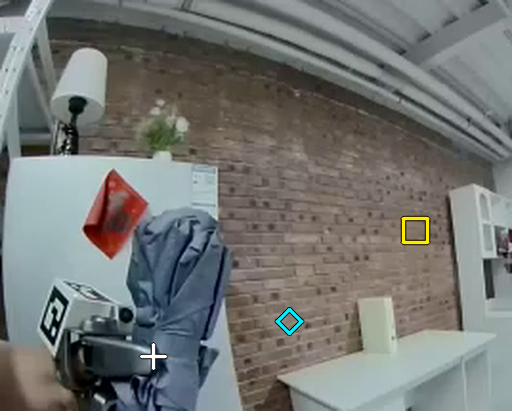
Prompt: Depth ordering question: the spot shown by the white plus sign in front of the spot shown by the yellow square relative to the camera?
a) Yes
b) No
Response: a

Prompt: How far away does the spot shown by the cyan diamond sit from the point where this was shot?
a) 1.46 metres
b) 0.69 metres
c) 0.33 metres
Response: a

